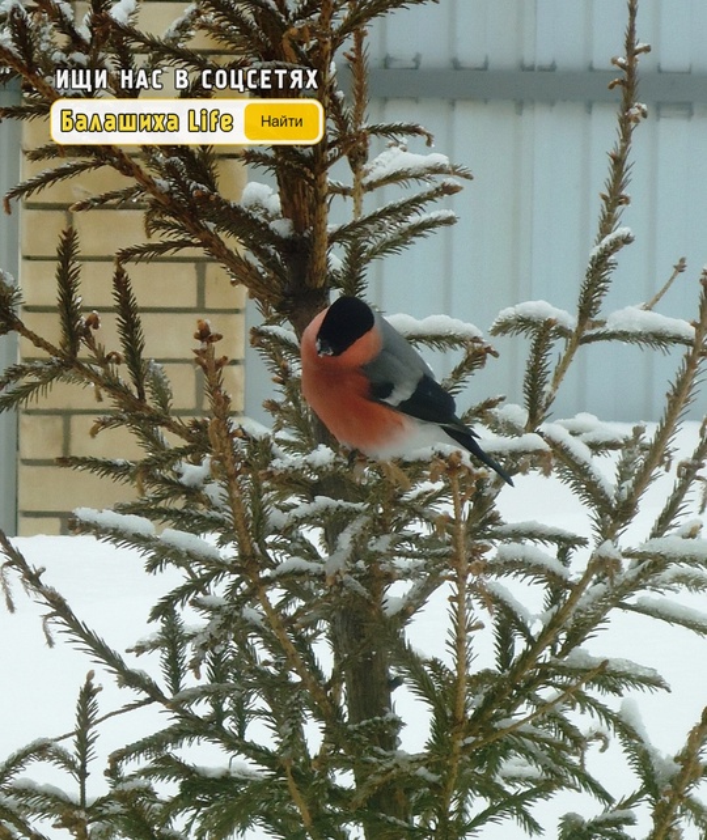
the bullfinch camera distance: 0.974 meters
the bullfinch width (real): 0.065 meters
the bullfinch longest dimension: 0.143 meters
